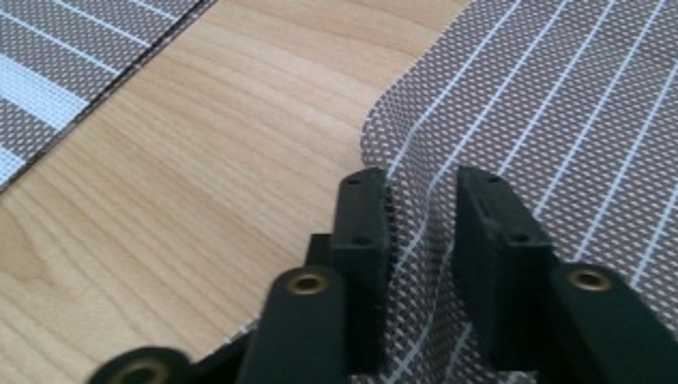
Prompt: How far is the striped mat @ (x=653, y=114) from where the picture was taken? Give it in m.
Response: 0.106

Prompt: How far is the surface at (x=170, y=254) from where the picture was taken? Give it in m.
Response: 0.119

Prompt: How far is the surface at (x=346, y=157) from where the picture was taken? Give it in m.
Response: 0.121

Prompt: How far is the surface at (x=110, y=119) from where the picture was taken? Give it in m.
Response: 0.140

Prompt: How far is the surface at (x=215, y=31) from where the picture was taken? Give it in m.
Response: 0.152

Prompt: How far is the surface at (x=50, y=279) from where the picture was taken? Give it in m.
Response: 0.120

